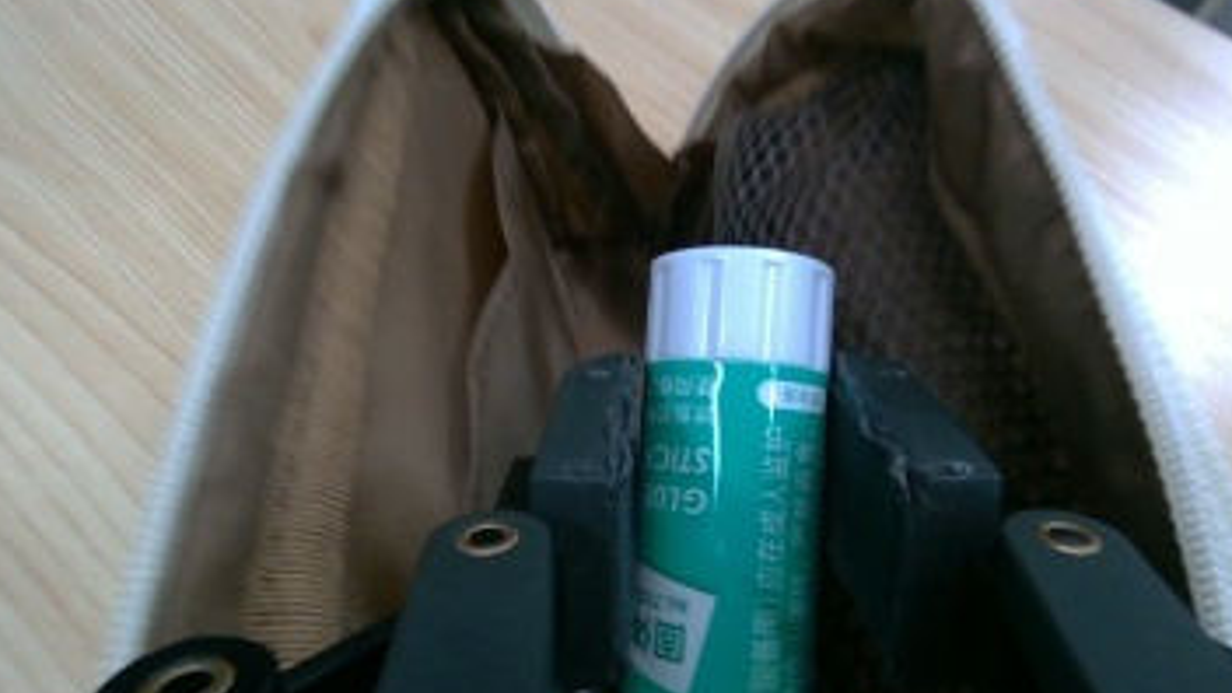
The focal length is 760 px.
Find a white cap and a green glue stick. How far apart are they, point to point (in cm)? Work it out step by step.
White cap: pixel (740, 306), depth ≈ 8.9 cm
Green glue stick: pixel (726, 530), depth ≈ 8.6 cm
Difference across the image ≈ 2.6 cm
Depth difference = 8.9 − 8.6 = 0.3 cm
Straight-line distance = √(difference across the image² + depth difference²) = √(2.6² + 0.3²) = 2.6 cm
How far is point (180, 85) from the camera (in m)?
0.227
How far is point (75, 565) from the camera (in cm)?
16.0
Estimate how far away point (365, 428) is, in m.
0.083
